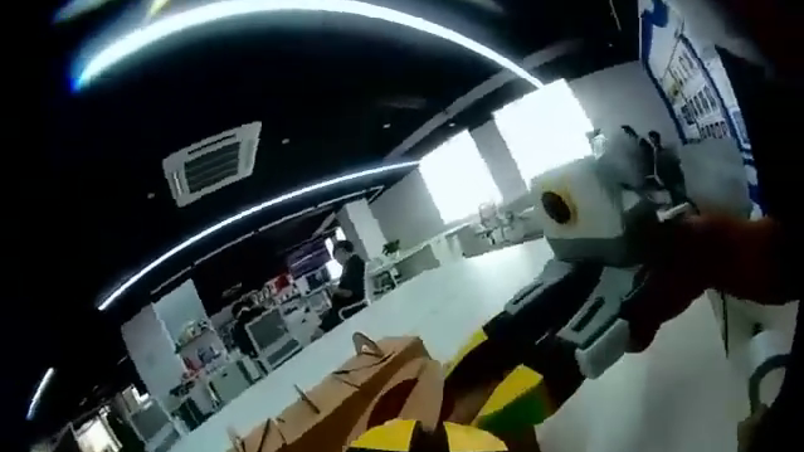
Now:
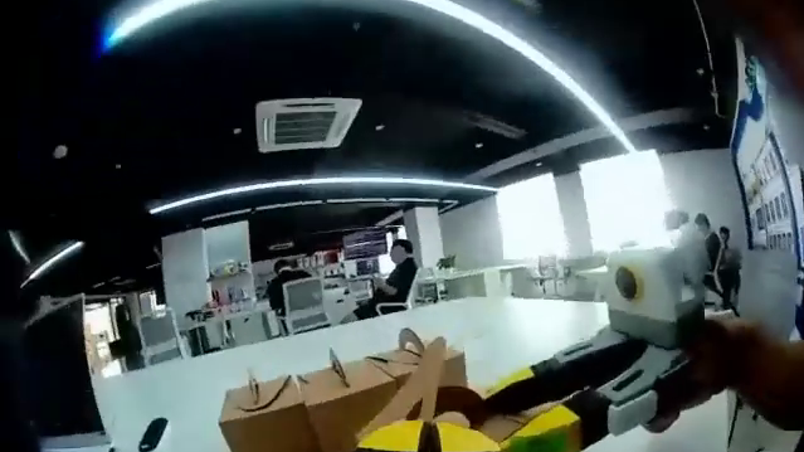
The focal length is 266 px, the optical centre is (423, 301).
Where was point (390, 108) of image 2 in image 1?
[290, 119]
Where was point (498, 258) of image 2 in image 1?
[439, 226]
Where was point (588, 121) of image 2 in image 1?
[489, 70]
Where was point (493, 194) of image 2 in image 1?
[416, 167]
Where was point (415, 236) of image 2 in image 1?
[353, 232]
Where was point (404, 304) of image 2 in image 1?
[363, 301]
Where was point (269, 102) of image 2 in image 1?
[174, 155]
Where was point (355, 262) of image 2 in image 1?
[305, 278]
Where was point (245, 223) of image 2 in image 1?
[190, 281]
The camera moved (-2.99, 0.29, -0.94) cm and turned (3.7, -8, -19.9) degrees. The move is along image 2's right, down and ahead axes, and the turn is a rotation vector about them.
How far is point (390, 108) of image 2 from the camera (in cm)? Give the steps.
In image 1: (290, 119)
Lens distortion: too large to triangulate
Depth ≈ 220.0 cm
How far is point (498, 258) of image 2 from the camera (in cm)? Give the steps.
In image 1: (439, 226)
Lens distortion: small
With the camera's turn undone = (439, 226) rotated by (-3.7, 8, 19.9) degrees = (498, 259)
Shift in y = 259 - 258 = 1 px, too small to triangulate
Depth ≈ 520.0 cm
